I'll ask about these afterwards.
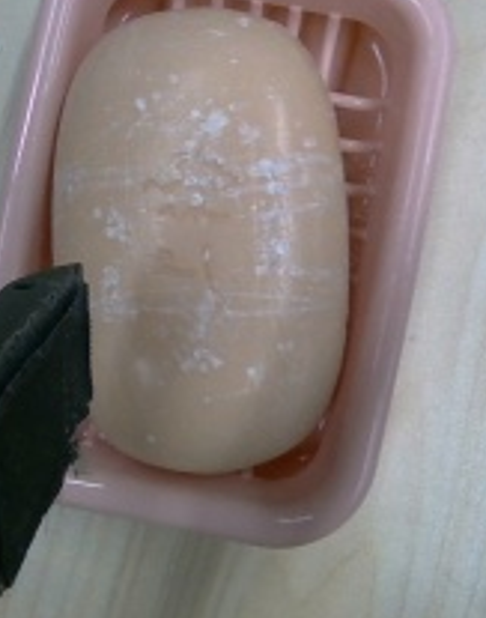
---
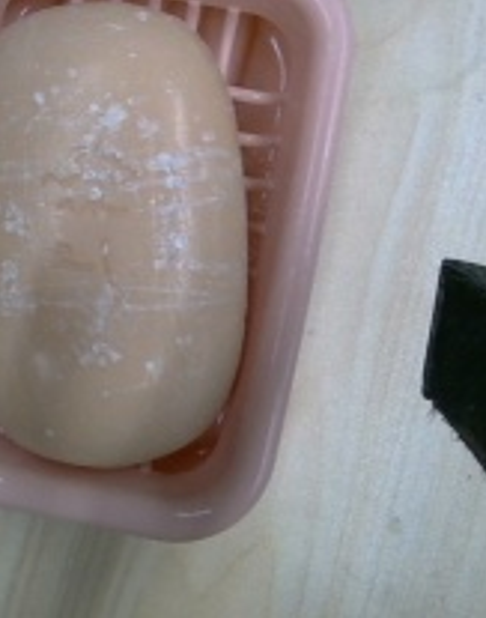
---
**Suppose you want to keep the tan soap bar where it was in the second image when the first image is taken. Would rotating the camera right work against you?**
no

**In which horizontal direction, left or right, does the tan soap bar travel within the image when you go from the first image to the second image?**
left

